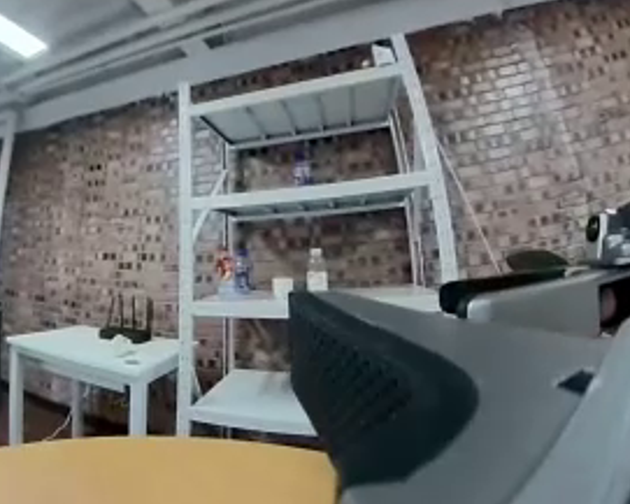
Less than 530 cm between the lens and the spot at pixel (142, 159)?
Yes.
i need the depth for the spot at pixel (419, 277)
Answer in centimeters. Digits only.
202.5
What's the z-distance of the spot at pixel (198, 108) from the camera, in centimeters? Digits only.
145.7
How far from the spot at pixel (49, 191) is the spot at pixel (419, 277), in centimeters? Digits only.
293.4
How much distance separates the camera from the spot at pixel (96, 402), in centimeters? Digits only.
239.3
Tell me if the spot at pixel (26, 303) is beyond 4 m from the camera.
No.
